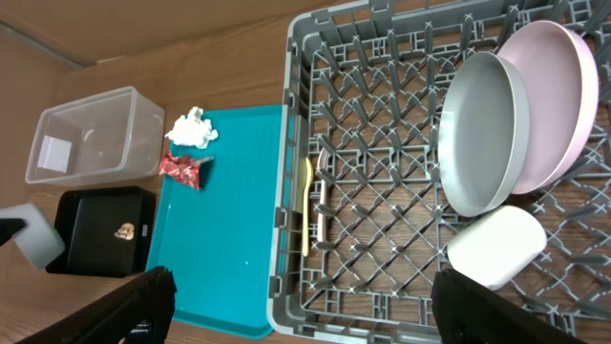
Where is the pink plate at 546,51 relative to my fingertips, in my own frame, in millimetres? Reply in plain English.

About 251 millimeters to the right, 52 millimeters up and 272 millimeters forward.

can u tell if the grey plate at 484,125 is left or right of gripper
Reply in plain English.

Should be right.

What's the spacing between the jaw tips and the yellow utensil at 308,162, in millimetres? Reply in plain English.

Around 419 millimeters to the yellow utensil at 308,162.

Report the depth value at the grey plate at 484,125. Use millimetres. Reply in plain English.

About 361 millimeters from the camera.

